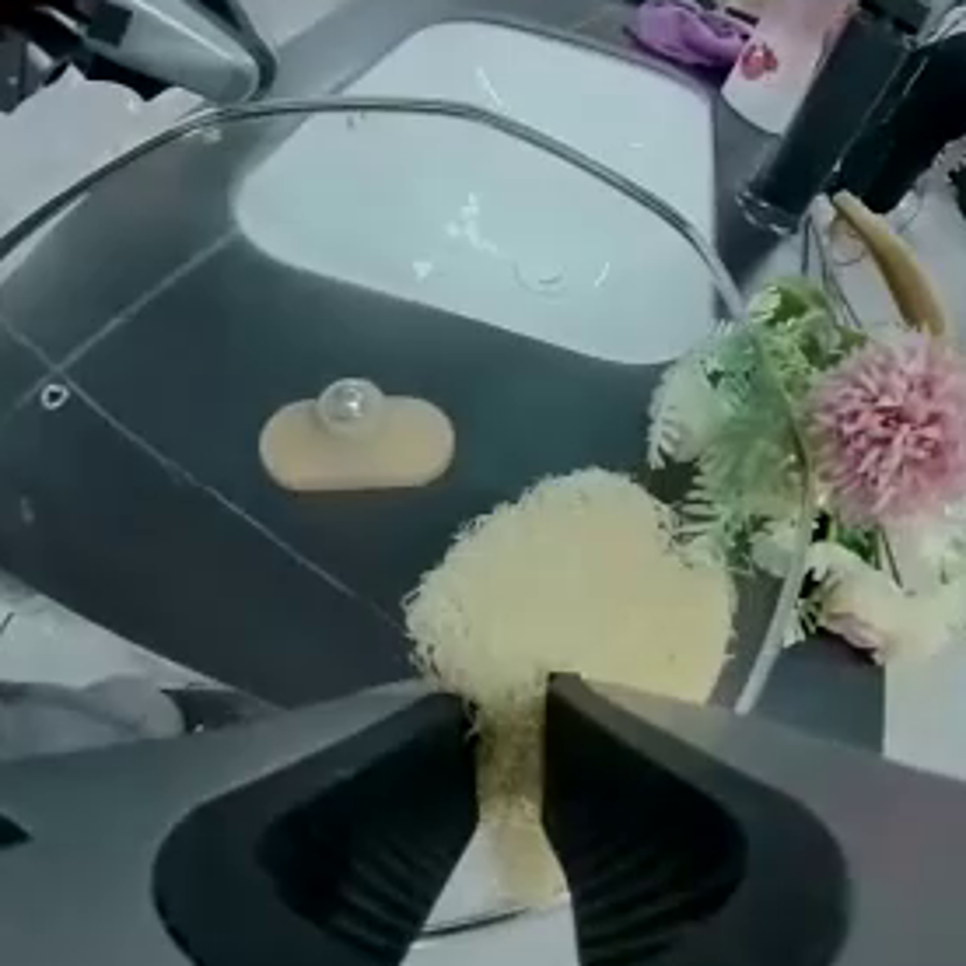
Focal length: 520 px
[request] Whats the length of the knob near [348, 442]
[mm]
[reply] 78 mm
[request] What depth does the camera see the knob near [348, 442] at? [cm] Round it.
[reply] 20 cm
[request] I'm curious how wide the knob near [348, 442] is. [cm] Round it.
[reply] 5 cm
